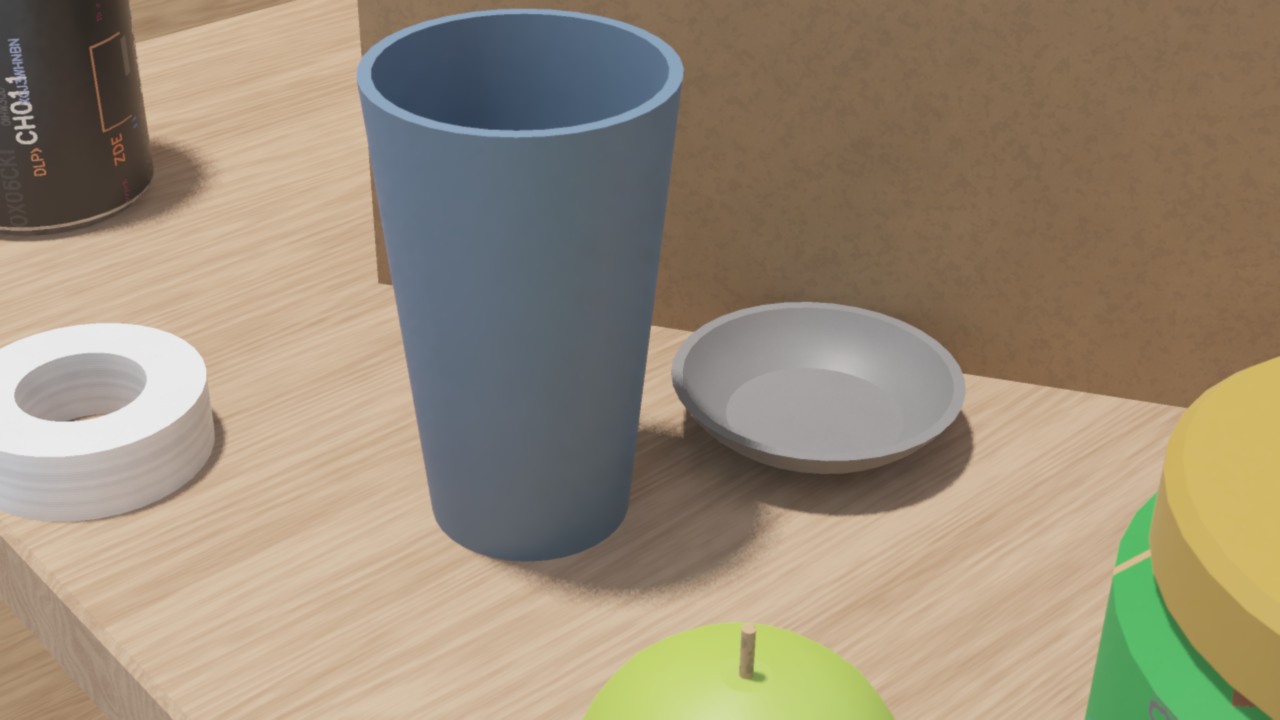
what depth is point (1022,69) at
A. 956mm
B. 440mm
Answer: B
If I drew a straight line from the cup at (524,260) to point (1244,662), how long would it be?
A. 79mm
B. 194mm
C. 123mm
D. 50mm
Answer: B
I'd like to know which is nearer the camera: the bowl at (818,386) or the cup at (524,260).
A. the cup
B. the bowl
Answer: A
